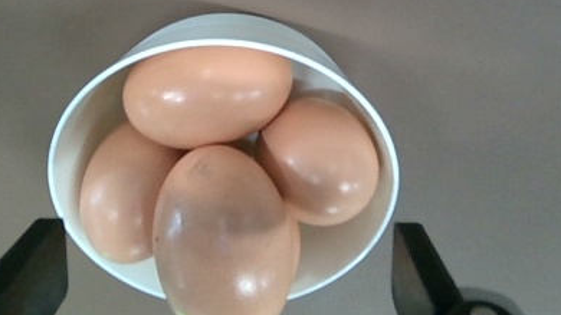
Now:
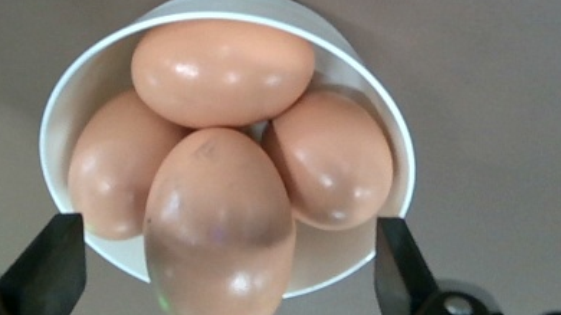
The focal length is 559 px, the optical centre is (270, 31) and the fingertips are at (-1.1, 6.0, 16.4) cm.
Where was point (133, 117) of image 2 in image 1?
[131, 146]
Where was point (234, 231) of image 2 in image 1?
[234, 238]
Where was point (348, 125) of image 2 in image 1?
[332, 126]
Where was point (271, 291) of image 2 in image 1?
[276, 289]
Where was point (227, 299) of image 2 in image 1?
[237, 302]
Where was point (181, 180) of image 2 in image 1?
[181, 198]
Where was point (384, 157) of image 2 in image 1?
[368, 151]
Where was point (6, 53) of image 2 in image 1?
[7, 102]
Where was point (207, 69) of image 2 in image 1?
[192, 93]
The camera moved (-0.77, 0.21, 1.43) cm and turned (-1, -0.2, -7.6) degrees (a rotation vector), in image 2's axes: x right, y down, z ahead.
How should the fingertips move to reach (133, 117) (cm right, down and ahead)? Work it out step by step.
In image 1: (131, 146)
Lens distortion: small, but there's too little parallax to triangulate reliably
Estimated depth ≈ 18.0 cm
Right of the camera = (x − centre x) × depth / focal length = (133 − 270) × 18.0 / 559 = -4.4 cm
Down from the camera = (y − centre y) × depth / focal length = (117 − 31) × 18.0 / 559 = 2.8 cm
From the fingertips = (right, down, depth) − fingertips = (-4.4, 2.8, 18.0) − (-1.1, 6.0, 16.4) = (-3.3, -3.2, 1.6) cm
Would the fingertips close on that exact spot? no
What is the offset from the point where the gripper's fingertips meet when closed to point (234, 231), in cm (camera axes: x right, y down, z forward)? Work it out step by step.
In image 1: (234, 238)
Lens distortion: small
Corrected for the turn = (234, 238) rotated by (1, 0.2, 7.6) degrees = (210, 221)
Parallax in x = 210 − 234 = -24 px
Pixels from centre = 210 − 270 = -60 px
Depth = (focal length × move right − pixels from centre × move ahead) / parallax = (559 × (-0.77) − (-60) × 1.43) / (-24) = (-430.43 − (-85.8)) / (-24) = -344.63 / (-24) = 14.4 cm
Right of the camera = (x − centre x) × depth / focal length = (234 − 270) × 14.4 / 559 = -0.9 cm
Down from the camera = (y − centre y) × depth / focal length = (231 − 31) × 14.4 / 559 = 5.2 cm
From the fingertips = (right, down, depth) − fingertips = (-0.9, 5.2, 14.4) − (-1.1, 6.0, 16.4) = (0.2, -0.8, -2.0) cm
Would the fingertips close on that exact spot? maybe
